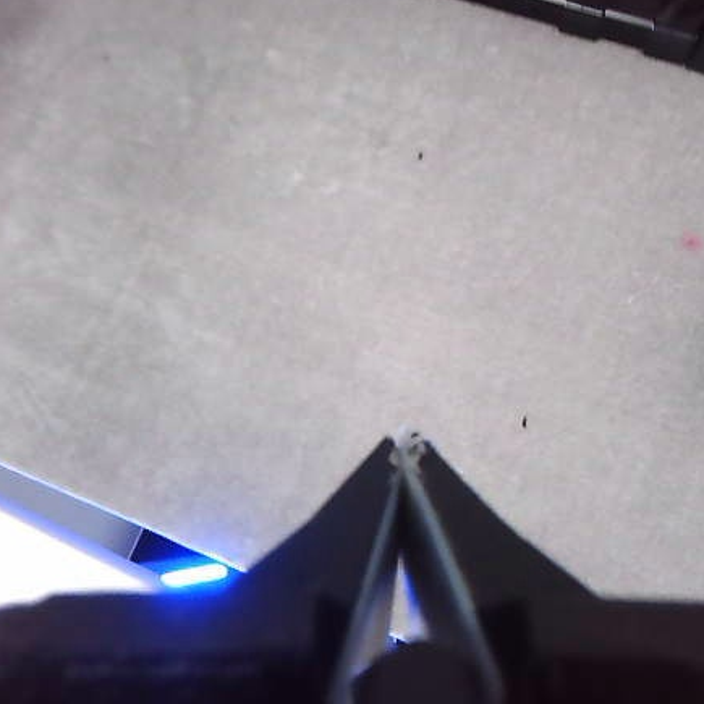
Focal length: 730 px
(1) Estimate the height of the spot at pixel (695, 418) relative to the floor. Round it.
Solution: roughly 0.00 metres
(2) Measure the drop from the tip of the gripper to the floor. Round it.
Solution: roughly 0.27 metres
